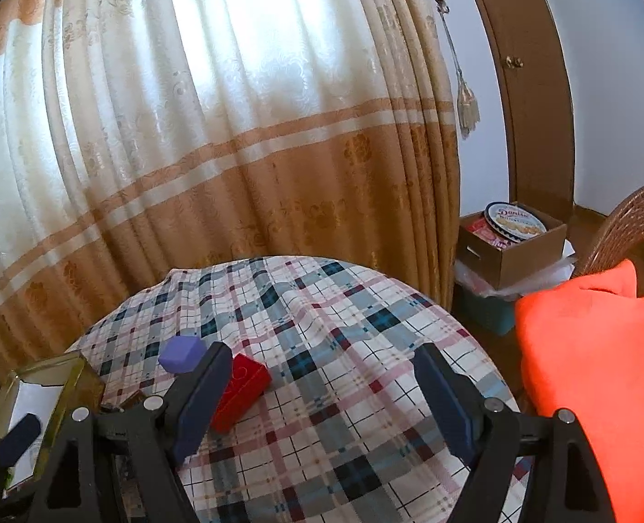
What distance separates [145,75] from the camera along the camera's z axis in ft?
1.256

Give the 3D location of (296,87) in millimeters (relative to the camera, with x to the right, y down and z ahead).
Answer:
(-57, -395, 547)

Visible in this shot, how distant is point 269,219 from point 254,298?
1.038ft

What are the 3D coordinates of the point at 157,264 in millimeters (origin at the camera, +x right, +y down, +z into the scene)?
(-362, 3, 542)

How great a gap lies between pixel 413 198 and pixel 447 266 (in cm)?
26.8

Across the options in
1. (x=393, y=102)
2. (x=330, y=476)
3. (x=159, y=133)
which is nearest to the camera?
(x=330, y=476)

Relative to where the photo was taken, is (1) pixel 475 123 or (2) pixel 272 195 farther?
(1) pixel 475 123

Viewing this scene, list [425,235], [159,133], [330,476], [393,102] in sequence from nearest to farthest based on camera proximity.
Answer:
[330,476] < [159,133] < [393,102] < [425,235]

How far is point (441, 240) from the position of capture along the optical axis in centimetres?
76.6

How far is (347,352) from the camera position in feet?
0.685

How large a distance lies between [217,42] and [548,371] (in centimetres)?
79.2

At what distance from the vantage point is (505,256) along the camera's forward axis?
26.57 inches

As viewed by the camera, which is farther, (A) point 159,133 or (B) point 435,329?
(A) point 159,133

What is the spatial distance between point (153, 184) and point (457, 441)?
598mm

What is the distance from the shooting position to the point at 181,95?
411 millimetres

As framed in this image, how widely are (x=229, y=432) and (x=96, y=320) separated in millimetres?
606

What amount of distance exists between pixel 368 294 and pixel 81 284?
26.14 inches

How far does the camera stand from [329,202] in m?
0.688

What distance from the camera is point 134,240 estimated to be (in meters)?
0.510

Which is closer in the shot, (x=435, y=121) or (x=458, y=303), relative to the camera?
(x=435, y=121)

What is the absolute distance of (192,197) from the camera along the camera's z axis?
1.684 feet

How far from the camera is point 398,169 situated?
0.636 metres

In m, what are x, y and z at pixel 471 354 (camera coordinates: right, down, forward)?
(0.106, 0.065, 0.172)
